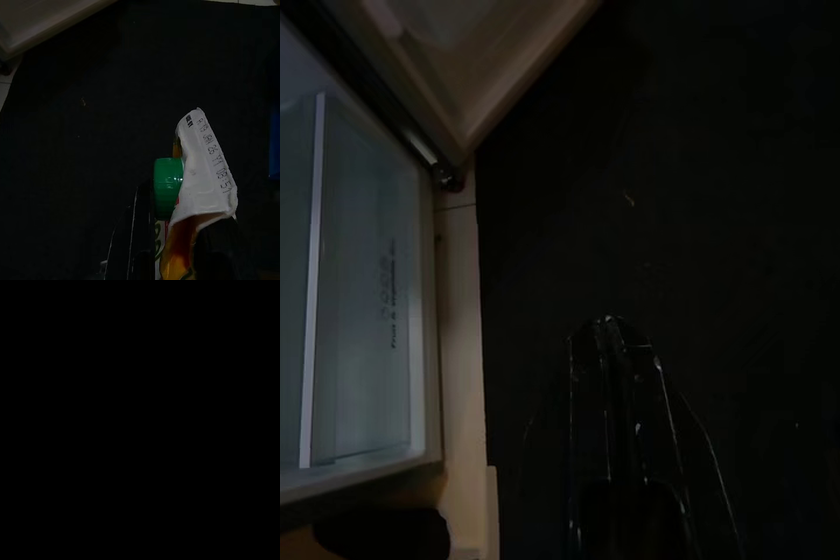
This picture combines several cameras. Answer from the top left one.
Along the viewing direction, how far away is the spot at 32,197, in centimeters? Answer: roughly 68cm
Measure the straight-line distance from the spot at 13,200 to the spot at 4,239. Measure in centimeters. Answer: roughly 10cm
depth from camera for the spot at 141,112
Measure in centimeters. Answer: roughly 71cm
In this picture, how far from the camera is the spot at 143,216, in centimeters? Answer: roughly 8cm
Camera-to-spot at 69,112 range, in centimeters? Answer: roughly 74cm
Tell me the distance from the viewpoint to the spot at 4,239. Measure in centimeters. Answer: roughly 65cm
